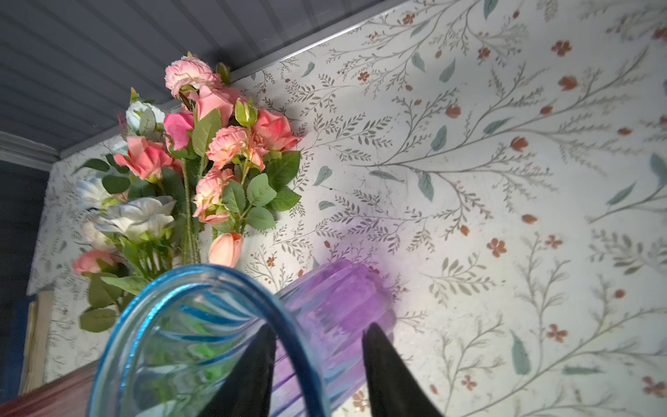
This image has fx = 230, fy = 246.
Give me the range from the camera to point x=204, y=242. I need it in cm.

37.2 cm

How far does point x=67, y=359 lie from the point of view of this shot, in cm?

43.7 cm

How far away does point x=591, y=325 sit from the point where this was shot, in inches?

7.9 in

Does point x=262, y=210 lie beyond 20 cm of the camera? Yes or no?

Yes

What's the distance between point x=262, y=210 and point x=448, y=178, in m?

0.231 m

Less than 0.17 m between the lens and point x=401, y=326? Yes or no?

No

